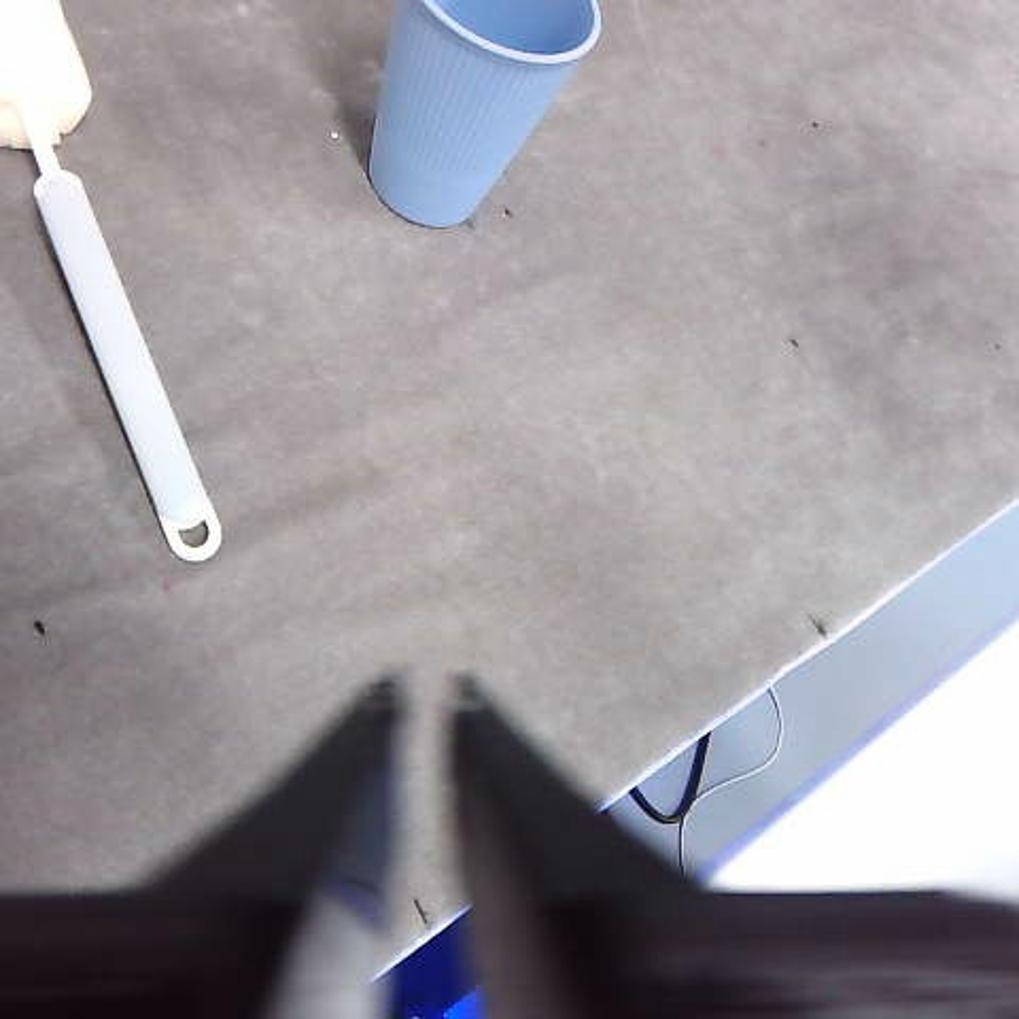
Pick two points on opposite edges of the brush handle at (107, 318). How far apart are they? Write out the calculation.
True span ≈ 16.8 cm
Edge pixels: (50, 173), (204, 560)
Apparent span = √((204 - 50)² + (560 - 173)²) = 417 px
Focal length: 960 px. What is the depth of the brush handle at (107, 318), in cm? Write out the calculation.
Depth = focal length · true span / apparent span = 960 · 16.8 / 417 = 38.7 cm
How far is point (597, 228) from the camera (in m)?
0.504
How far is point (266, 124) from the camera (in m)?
0.468
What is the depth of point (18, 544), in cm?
33.9
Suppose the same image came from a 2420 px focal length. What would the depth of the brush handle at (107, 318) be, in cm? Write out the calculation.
Depth = focal length · true span / apparent span = 2420 · 16.8 / 417 = 97.5 cm
